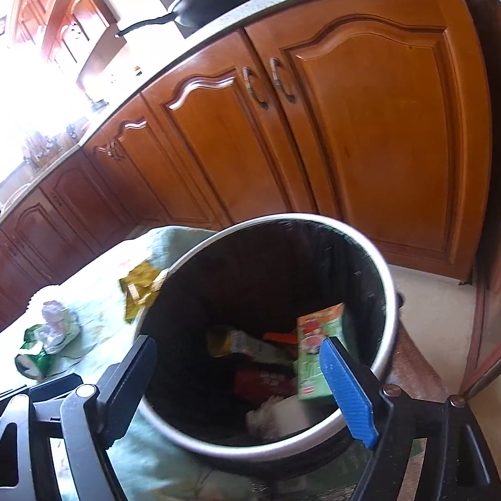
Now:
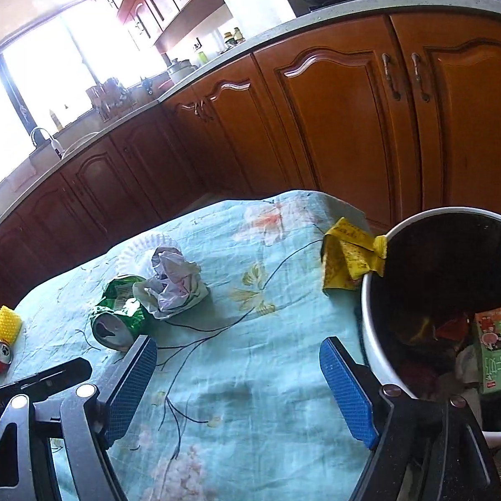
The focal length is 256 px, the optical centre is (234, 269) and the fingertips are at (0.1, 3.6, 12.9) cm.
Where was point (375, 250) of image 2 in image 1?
[150, 285]
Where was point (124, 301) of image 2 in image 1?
[34, 343]
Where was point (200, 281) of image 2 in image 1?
[72, 323]
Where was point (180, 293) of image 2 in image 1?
[57, 333]
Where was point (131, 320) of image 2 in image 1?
[36, 357]
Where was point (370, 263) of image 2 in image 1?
[143, 297]
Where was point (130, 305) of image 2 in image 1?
[37, 346]
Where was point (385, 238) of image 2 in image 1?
[166, 272]
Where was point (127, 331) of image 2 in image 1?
[35, 366]
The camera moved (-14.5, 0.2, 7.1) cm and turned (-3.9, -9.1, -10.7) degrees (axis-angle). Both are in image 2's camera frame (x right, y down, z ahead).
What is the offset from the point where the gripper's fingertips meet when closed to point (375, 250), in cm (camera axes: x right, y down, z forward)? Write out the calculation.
Same point in image 1: (150, 285)
Lens distortion: too large to triangulate
Estimated depth ~ 17.4 cm
Right of the camera ~ 10.7 cm
Down from the camera ~ -1.5 cm
From the fingertips = (right, down, depth) - fingertips = (10.7, -1.5, 17.4) - (0.1, 3.6, 12.9) = (10.6, -5.1, 4.5) cm
Is that point where the fingertips would close? no
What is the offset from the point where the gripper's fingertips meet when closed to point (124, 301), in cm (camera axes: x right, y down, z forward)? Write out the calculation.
Same point in image 1: (34, 343)
Lens distortion: too large to triangulate
Estimated depth ~ 27.7 cm
Right of the camera ~ -12.9 cm
Down from the camera ~ 3.6 cm
From the fingertips = (right, down, depth) - fingertips = (-12.9, 3.6, 27.7) - (0.1, 3.6, 12.9) = (-13.0, 0.0, 14.8) cm
Is that point where the fingertips would close? no
